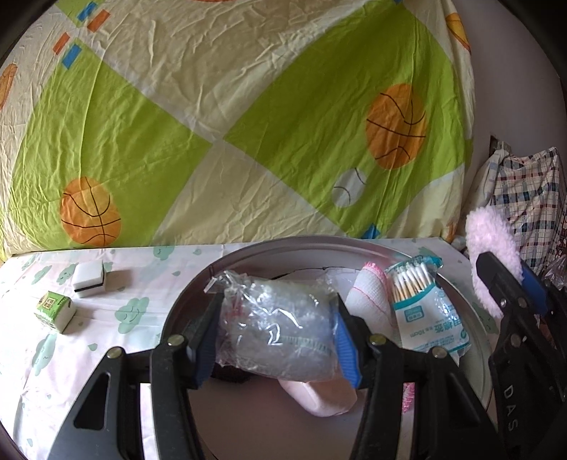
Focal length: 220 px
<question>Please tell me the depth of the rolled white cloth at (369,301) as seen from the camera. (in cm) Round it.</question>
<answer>18 centimeters</answer>
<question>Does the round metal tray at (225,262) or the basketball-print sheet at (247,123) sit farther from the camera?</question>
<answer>The basketball-print sheet</answer>
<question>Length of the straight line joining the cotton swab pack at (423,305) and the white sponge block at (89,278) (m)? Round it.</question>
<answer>0.41 meters</answer>
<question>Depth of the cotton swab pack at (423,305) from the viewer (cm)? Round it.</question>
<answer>16 centimeters</answer>
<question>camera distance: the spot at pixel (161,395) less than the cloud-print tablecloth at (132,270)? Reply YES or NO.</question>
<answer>YES</answer>
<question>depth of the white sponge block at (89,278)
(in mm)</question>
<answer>213 millimeters</answer>
